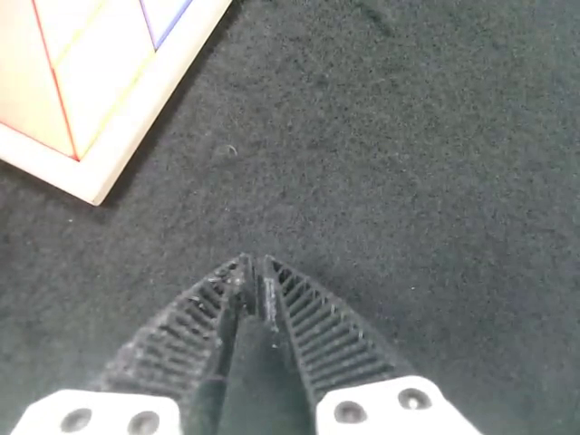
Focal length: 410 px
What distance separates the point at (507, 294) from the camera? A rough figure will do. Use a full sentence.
Seen from the camera, the point at (507, 294) lies at a depth of 17 centimeters.

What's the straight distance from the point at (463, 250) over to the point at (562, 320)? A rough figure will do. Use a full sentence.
In the real scene, the point at (463, 250) and the point at (562, 320) are separated by 5 centimeters, point to point.

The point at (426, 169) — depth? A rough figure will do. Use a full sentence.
The distance from the camera to the point at (426, 169) comes out to 18 centimeters.

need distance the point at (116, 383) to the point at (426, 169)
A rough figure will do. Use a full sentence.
The point at (426, 169) lies at a distance from the point at (116, 383) of about 14 centimeters.

